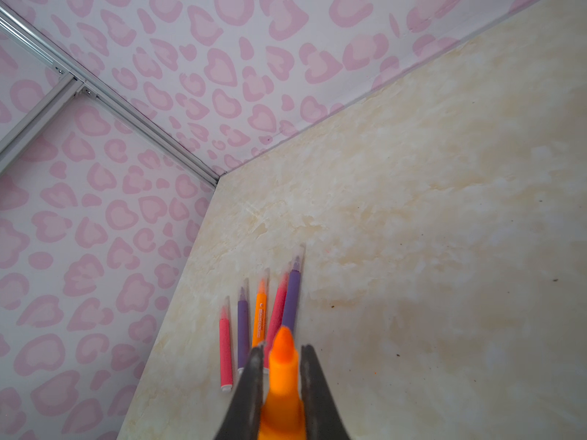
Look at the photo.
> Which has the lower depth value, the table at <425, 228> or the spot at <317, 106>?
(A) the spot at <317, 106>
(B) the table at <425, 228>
(B)
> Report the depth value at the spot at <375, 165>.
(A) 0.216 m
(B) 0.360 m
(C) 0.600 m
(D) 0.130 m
(B)
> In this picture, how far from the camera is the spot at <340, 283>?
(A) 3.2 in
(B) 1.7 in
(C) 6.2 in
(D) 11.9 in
(D)
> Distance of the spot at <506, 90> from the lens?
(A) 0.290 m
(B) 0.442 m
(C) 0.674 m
(A)
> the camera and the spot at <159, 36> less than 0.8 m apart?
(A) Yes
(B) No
(A)
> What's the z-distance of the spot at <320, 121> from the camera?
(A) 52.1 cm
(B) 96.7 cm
(A)
